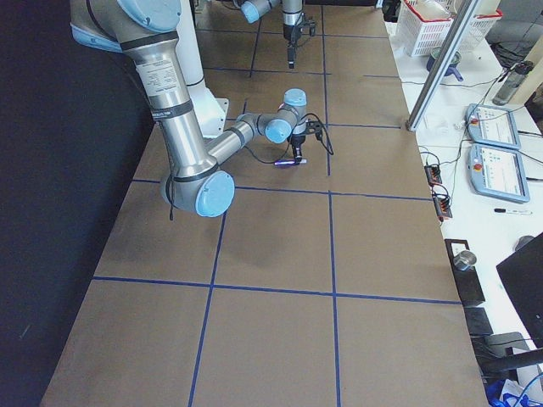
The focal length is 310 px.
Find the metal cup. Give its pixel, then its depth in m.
(465, 259), 1.091 m
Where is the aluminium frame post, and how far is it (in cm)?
(435, 82), 122.4 cm
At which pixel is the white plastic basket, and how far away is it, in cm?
(423, 26), 179.5 cm
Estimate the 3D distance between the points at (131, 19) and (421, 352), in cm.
108.6
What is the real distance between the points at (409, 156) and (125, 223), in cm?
118.1
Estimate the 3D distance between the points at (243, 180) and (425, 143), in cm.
93.3
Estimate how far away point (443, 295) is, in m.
1.005
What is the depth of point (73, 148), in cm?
101.3
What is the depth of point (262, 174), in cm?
129.6
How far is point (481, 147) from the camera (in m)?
1.487
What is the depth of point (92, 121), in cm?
111.0
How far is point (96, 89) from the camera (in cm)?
111.2
